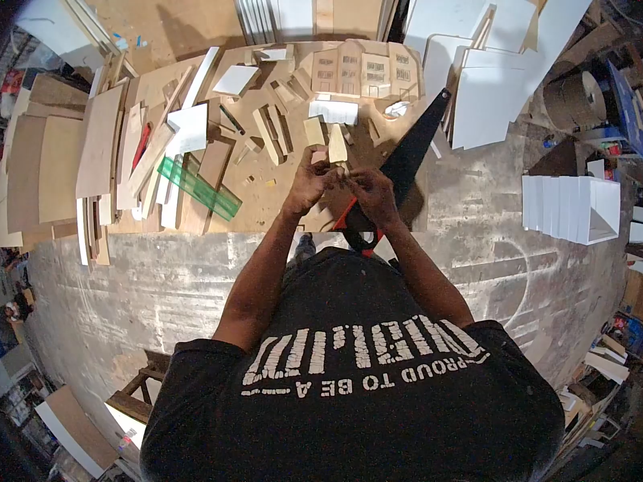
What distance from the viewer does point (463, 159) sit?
133.0 cm

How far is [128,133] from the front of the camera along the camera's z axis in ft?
1.785

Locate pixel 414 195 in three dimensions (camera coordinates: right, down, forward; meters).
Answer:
(0.236, -0.114, 0.592)

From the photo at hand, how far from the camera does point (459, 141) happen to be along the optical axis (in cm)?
125.6

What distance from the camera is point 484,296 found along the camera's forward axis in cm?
151.3

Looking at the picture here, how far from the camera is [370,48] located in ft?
1.686

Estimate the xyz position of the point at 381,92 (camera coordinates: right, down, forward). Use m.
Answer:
(0.150, -0.376, 0.532)

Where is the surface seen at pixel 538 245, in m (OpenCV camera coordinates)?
(1.837, 0.058, 1.496)

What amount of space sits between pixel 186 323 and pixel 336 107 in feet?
5.911

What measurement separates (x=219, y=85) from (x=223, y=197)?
0.989ft

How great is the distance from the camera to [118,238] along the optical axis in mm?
1575

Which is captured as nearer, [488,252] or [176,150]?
[176,150]

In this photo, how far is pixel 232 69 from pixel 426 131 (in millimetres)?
546

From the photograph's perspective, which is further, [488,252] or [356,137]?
[488,252]

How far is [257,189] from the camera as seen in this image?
1.958 ft

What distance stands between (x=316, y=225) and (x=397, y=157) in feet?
0.876

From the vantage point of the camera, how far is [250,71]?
0.488m

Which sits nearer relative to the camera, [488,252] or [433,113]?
[433,113]

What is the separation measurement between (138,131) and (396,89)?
2.460 ft

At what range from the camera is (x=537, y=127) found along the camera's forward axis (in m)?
1.227

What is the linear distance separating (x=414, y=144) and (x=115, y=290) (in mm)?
2520
